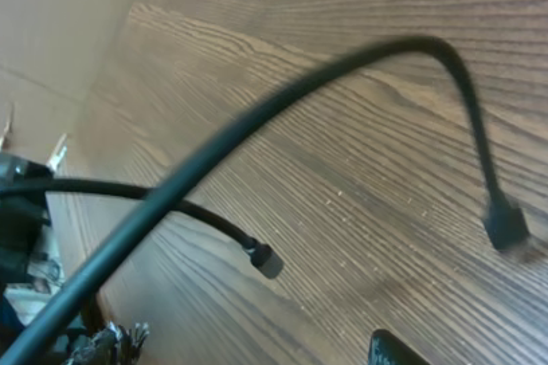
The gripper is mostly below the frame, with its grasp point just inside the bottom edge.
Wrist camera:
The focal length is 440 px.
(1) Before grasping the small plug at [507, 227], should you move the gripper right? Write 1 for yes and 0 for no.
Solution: 1
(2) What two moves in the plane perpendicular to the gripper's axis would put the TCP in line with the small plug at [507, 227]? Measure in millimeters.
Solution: It's 119 mm to the right and 31 mm down.
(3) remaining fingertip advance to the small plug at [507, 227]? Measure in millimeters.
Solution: It's 110 mm.
